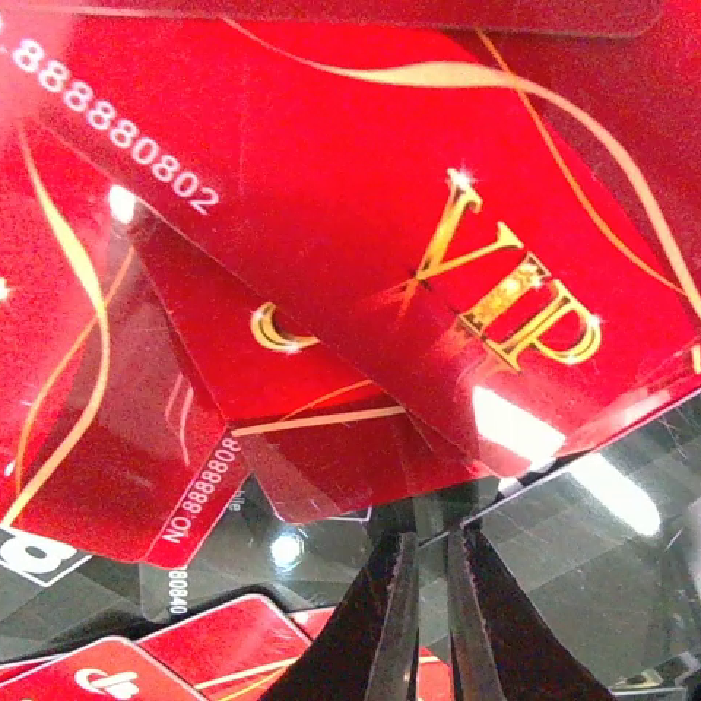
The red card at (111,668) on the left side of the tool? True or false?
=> true
